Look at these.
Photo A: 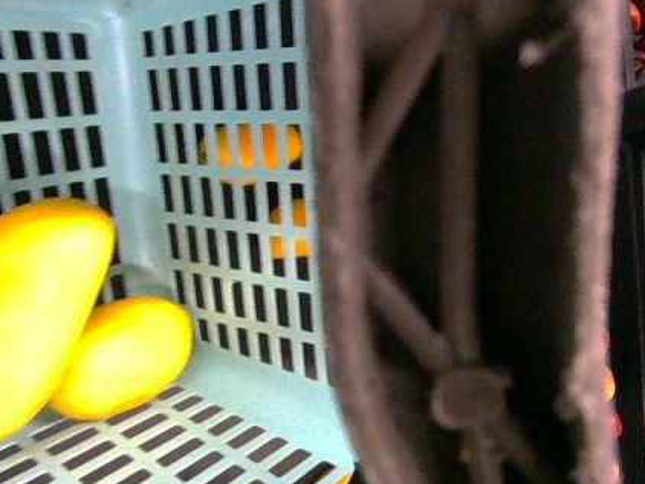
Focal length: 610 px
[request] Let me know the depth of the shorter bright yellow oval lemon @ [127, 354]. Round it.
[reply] 29 cm.
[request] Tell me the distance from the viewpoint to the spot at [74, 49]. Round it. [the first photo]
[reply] 31 cm.
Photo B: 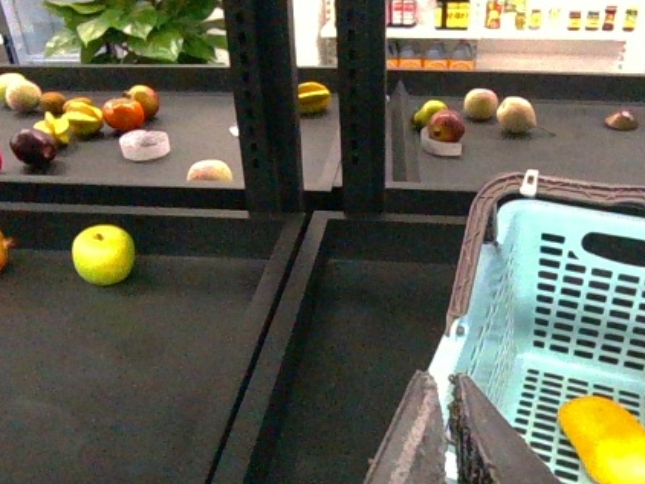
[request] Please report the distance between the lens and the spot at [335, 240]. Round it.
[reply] 92 cm.
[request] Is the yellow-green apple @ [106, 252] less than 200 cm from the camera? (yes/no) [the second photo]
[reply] Yes.
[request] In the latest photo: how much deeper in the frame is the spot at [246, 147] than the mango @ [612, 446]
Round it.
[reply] 37 cm.
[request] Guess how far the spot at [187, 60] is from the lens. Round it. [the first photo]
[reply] 30 cm.
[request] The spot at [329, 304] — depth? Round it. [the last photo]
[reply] 83 cm.
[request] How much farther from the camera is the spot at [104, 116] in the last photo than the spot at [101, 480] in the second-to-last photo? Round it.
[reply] 119 cm.
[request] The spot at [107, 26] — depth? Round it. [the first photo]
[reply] 31 cm.
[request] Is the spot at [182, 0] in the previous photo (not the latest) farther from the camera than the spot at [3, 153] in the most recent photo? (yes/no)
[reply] No.
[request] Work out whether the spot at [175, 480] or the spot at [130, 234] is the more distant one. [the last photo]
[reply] The spot at [130, 234].
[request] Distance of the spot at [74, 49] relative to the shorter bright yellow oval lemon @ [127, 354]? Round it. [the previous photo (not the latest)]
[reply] 15 cm.
